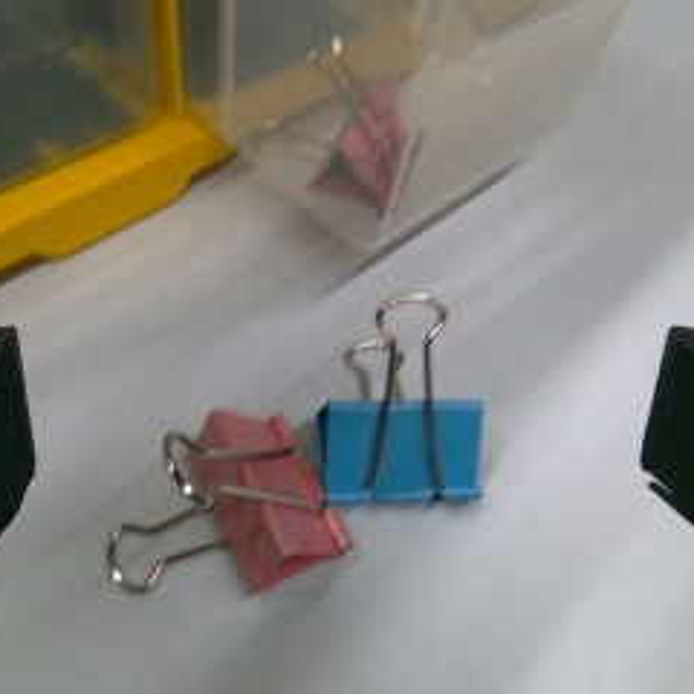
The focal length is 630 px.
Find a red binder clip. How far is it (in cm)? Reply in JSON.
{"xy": [261, 495], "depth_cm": 14.8}
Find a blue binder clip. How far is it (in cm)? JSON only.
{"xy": [400, 443], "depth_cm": 16.3}
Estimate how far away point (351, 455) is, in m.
0.16
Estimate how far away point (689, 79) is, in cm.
31.8
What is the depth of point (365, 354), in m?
0.20
